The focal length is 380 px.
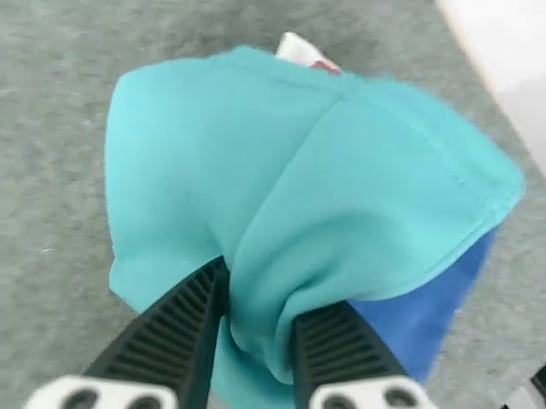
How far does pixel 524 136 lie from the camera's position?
0.318m

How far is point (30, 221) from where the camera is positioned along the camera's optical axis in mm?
235

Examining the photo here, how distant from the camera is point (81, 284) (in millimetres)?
239

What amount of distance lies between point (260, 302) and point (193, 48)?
0.207 metres

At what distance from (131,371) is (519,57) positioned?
1.107 feet

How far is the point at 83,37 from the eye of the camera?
25.1cm

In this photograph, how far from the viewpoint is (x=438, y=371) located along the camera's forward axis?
27.9 centimetres

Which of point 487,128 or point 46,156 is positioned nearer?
point 46,156

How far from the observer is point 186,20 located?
0.265 meters

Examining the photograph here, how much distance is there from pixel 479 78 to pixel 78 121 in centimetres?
29.8

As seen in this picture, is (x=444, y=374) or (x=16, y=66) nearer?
(x=16, y=66)

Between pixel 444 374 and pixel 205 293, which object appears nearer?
pixel 205 293

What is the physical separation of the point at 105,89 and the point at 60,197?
0.075 m

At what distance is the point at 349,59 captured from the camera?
28.6 centimetres

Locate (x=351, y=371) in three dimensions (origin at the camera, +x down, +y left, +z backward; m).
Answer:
(0.036, -0.015, -0.084)

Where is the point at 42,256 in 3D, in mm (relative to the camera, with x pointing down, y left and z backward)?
(32, 145, -235)

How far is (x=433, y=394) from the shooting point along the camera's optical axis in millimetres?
277

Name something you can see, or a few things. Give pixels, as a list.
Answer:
- blue shirt (426, 319)
